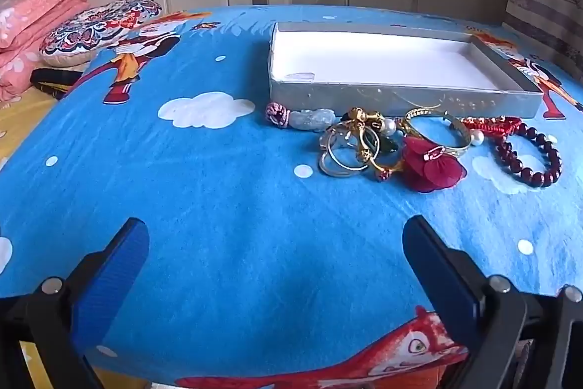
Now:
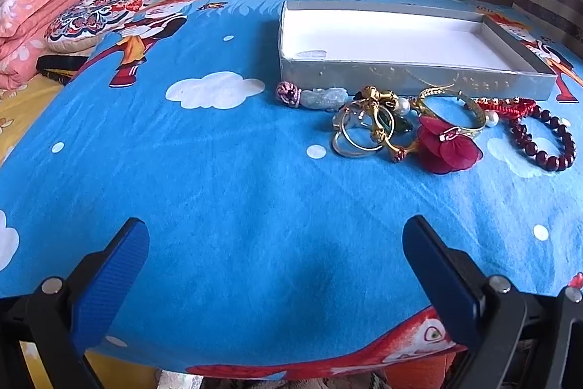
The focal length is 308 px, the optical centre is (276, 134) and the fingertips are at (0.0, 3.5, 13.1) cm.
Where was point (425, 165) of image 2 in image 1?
[410, 183]
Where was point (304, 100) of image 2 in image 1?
[292, 121]
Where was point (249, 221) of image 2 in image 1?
[238, 237]
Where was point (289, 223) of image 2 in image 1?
[277, 240]
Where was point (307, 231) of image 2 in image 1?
[295, 248]
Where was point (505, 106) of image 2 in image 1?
[491, 125]
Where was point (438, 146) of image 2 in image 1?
[422, 165]
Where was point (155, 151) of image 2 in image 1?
[147, 168]
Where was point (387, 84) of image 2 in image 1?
[374, 106]
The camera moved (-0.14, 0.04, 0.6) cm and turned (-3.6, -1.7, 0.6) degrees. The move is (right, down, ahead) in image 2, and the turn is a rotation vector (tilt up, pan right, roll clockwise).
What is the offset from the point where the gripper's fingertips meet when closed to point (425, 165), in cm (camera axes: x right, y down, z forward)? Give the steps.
In image 1: (410, 183)
Lens distortion: too large to triangulate
Depth ≈ 17.8 cm
Right of the camera ≈ 9.4 cm
Down from the camera ≈ 1.9 cm
Offset = (right, down, depth) − fingertips = (9.4, 1.9, 17.8) − (0.0, 3.5, 13.1) = (9.4, -1.6, 4.7) cm
Between the fingers? no
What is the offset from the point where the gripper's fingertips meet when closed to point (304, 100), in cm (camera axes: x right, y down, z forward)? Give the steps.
In image 1: (292, 121)
Lens distortion: small
With the camera's turn undone = (292, 121) rotated by (3.6, 1.7, -0.6) degrees = (301, 101)
Shift in x = 301 − 304 = -3 px, too small to triangulate
Depth ≈ 22.9 cm
Right of the camera = (x − centre x) × depth / focal length = (304 − 276) × 22.9 / 308 = 2.1 cm
Down from the camera = (y − centre y) × depth / focal length = (100 − 134) × 22.9 / 308 = -2.5 cm
Offset = (right, down, depth) − fingertips = (2.1, -2.5, 22.9) − (0.0, 3.5, 13.1) = (2.1, -6.0, 9.8) cm
Between the fingers? no
